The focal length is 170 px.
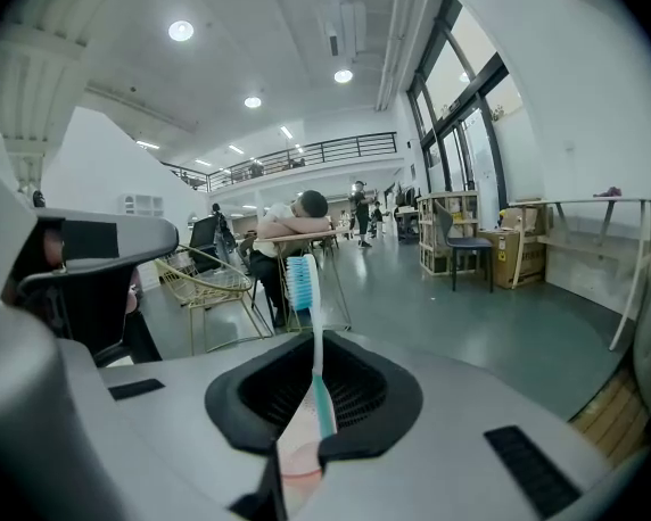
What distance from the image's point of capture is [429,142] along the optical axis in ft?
10.83

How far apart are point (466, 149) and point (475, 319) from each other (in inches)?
126.05

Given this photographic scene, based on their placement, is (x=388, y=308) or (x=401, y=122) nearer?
(x=388, y=308)

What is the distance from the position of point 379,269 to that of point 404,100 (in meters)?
4.95

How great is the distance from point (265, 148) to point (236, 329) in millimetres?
6431

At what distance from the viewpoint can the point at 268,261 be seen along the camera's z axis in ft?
3.65

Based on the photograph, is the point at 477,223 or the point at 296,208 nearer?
the point at 296,208

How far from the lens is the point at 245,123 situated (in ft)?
15.29

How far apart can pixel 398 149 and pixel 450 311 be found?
5.37m

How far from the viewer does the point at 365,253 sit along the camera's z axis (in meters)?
3.46

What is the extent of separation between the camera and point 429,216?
1673mm

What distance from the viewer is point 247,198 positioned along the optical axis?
18.798 feet

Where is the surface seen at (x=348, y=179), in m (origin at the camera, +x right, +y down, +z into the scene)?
(0.809, -2.764, 5.435)

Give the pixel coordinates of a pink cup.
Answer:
[299, 460]

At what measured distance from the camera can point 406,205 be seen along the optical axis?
417.9 cm

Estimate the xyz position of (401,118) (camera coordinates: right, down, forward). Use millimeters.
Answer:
(2260, -4093, 3842)

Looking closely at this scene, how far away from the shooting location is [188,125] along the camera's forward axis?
161.27 inches

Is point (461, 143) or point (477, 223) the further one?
point (461, 143)
